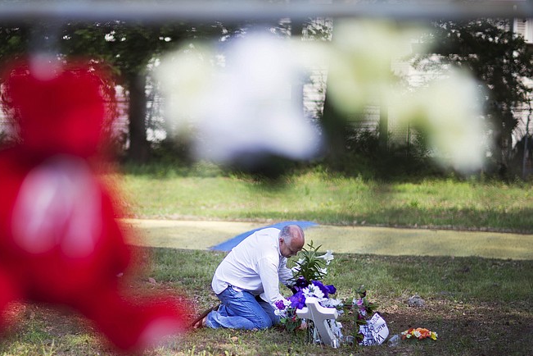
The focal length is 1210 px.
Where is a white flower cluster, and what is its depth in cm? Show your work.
Pixel: (356, 81)
Edge pixels: (160, 84), (476, 98)
Apparent size = sqrt((476 - 160)^2 + (98 - 84)^2) = 316 px
Actual size ≈ 28.8 cm
Distance = focal length * actual size / apparent size = 1210 * 28.8 / 316 = 110.3 cm
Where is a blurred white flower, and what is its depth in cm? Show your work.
Pixel: (241, 100)
Edge pixels: (158, 75), (315, 128)
Apparent size = sqrt((315 - 158)^2 + (128 - 75)^2) = 166 px
Actual size ≈ 15.1 cm
Distance = focal length * actual size / apparent size = 1210 * 15.1 / 166 = 110.1 cm
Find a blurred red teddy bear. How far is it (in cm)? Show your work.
Pixel: (56, 216)
Edge pixels: (31, 66), (115, 347)
Apparent size = sqrt((115 - 31)^2 + (347 - 66)^2) = 293 px
Actual size ≈ 27.9 cm
Distance = focal length * actual size / apparent size = 1210 * 27.9 / 293 = 115.2 cm
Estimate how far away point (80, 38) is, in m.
1.165
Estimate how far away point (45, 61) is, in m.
1.148
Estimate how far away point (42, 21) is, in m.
1.174
